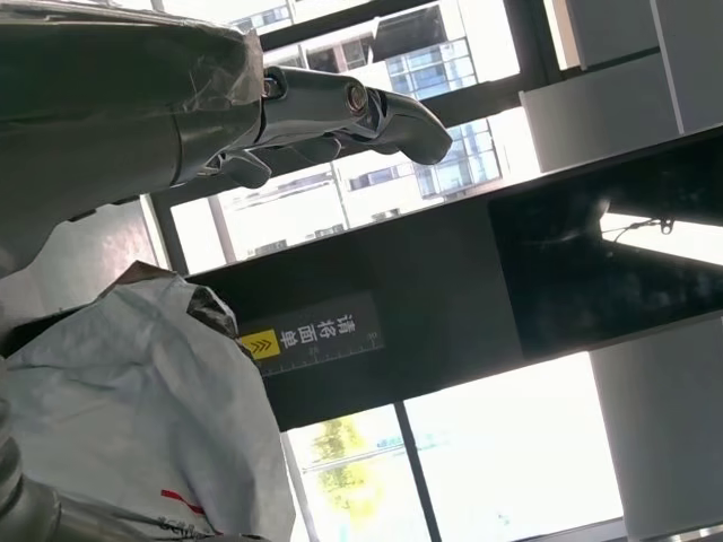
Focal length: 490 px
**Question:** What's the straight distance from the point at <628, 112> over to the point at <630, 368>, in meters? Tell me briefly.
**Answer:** Roughly 0.95 metres.

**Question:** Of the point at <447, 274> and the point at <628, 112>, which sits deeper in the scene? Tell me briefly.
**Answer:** The point at <628, 112> is the farther one.

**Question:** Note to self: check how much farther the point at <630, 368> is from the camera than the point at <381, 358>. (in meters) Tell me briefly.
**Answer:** By about 1.52 metres.

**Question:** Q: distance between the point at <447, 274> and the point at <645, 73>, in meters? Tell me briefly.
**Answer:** About 1.93 metres, straight-line.

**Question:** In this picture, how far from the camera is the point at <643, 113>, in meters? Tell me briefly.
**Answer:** Looks like 1.86 metres.

